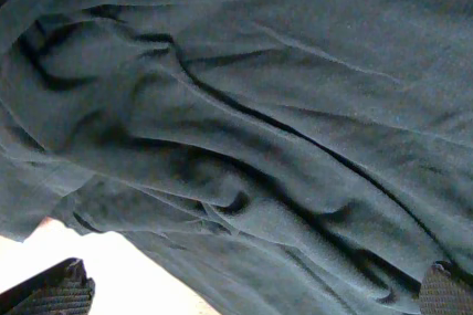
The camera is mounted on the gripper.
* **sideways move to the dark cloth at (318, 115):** 36 mm to the right
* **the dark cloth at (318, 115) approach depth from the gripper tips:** 127 mm
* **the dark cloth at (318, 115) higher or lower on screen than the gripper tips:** higher
